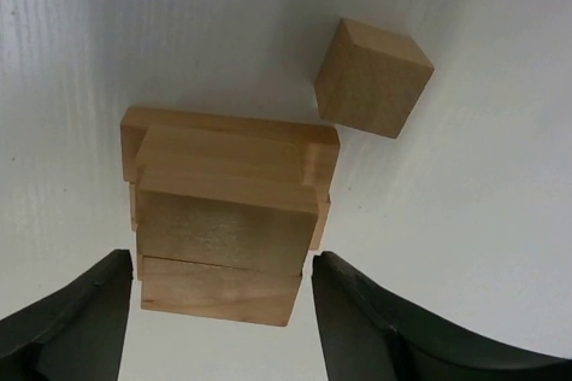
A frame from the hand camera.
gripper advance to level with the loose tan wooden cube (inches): 1
